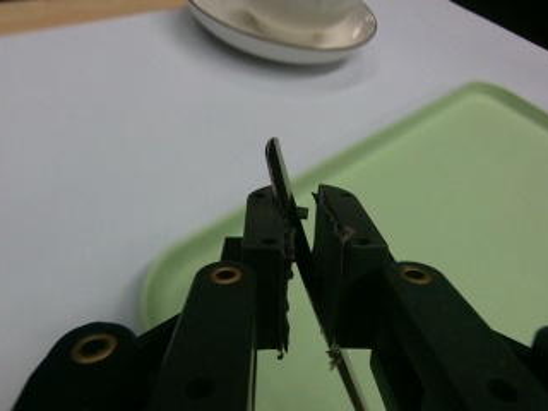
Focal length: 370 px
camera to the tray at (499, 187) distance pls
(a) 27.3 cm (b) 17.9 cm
(a) 27.3 cm

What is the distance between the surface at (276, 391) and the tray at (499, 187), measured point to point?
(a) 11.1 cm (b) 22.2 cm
(b) 22.2 cm

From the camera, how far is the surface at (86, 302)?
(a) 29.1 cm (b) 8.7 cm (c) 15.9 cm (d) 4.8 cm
(c) 15.9 cm

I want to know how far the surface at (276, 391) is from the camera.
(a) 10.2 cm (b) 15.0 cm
(b) 15.0 cm

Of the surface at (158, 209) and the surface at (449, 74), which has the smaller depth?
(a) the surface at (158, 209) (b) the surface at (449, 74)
(a) the surface at (158, 209)

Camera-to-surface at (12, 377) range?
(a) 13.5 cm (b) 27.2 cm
(a) 13.5 cm

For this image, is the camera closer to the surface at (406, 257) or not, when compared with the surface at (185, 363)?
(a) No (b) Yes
(a) No

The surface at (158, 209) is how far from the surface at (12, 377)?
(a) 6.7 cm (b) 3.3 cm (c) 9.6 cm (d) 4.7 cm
(c) 9.6 cm

